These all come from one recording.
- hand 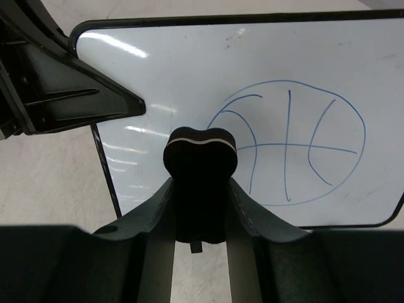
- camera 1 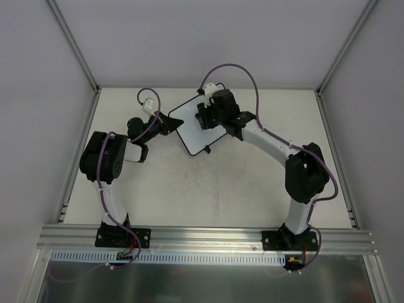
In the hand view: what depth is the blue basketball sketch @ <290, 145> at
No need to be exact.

0.22 meters

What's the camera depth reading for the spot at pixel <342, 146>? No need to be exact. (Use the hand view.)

0.22 meters

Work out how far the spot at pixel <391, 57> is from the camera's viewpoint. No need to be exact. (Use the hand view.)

0.18 meters

